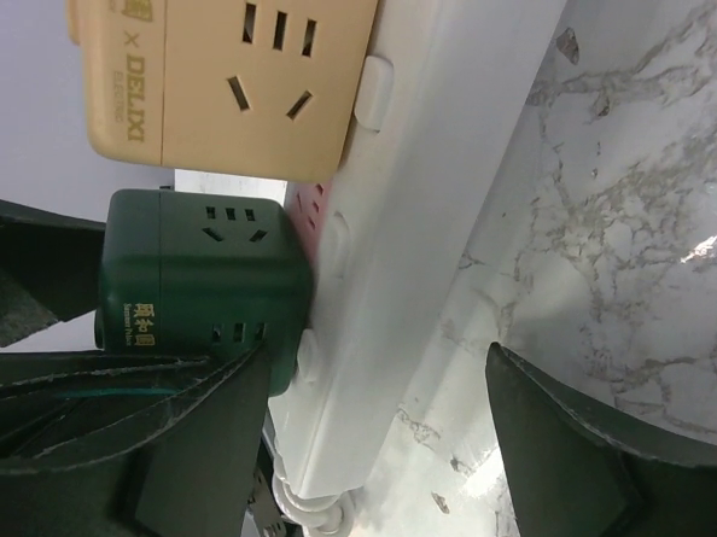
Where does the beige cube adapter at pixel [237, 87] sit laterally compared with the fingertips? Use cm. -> From here, 3.0 centimetres left.
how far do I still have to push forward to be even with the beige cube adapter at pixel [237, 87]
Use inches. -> It's 0.8 inches.
